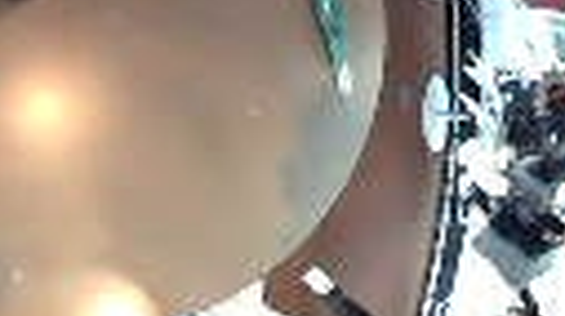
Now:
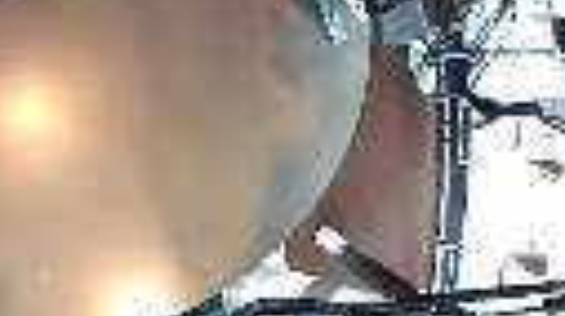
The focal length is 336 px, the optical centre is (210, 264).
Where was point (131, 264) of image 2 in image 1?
[109, 276]
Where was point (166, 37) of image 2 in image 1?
[178, 64]
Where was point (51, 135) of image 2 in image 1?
[54, 141]
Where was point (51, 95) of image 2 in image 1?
[59, 103]
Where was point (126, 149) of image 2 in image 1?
[122, 165]
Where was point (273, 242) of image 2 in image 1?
[253, 276]
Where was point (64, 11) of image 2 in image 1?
[85, 24]
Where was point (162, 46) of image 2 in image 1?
[173, 72]
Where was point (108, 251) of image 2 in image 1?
[89, 260]
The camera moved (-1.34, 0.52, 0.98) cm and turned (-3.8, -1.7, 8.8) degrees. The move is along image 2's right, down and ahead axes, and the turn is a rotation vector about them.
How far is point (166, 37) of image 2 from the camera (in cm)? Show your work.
Same point in image 1: (178, 64)
Lens distortion: too large to triangulate
Depth ~ 29.9 cm
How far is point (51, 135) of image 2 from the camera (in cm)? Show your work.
Same point in image 1: (54, 141)
Lens distortion: too large to triangulate
Depth ~ 26.2 cm
